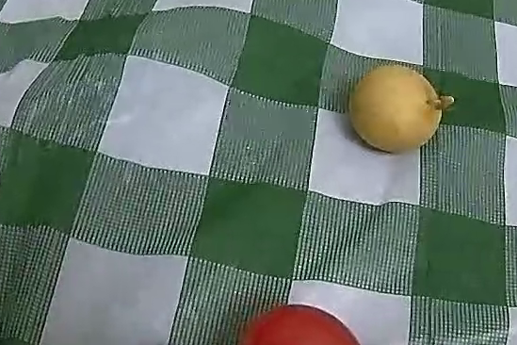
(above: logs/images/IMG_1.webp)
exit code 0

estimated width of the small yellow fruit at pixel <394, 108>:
2.8 centimetres
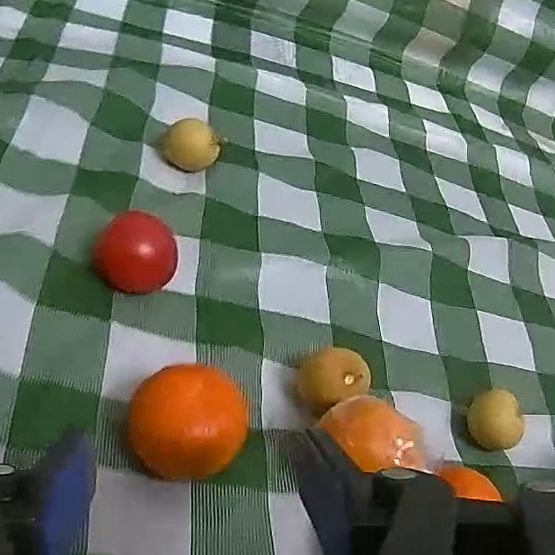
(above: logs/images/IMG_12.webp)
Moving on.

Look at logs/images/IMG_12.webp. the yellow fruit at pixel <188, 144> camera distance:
30.7 centimetres
